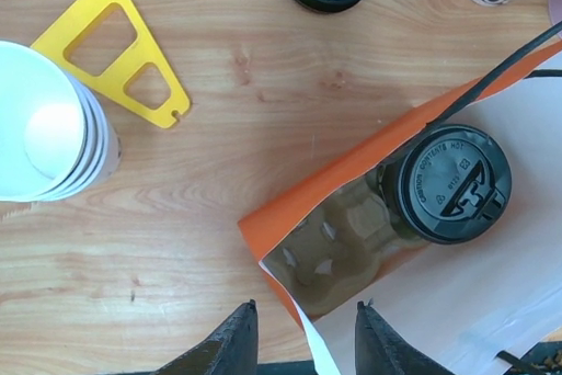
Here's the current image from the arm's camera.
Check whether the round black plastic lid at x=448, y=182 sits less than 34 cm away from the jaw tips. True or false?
true
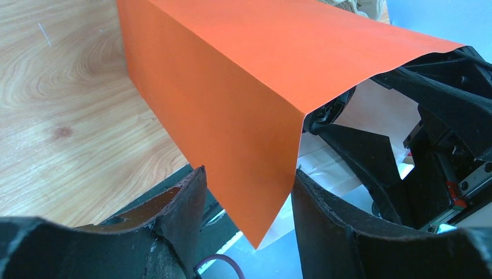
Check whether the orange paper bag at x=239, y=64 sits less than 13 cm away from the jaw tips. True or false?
true
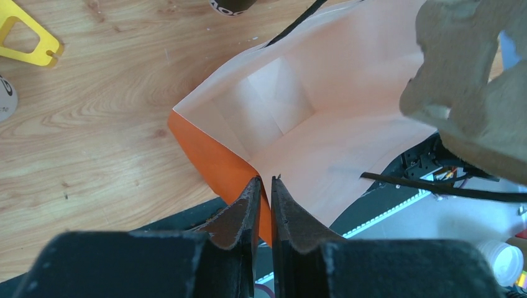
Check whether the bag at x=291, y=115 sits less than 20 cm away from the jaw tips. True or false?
false
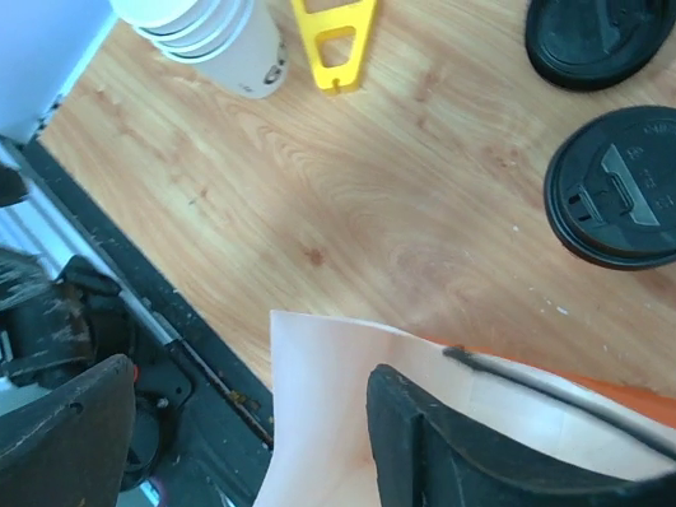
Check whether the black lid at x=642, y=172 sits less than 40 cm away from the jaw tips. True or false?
true
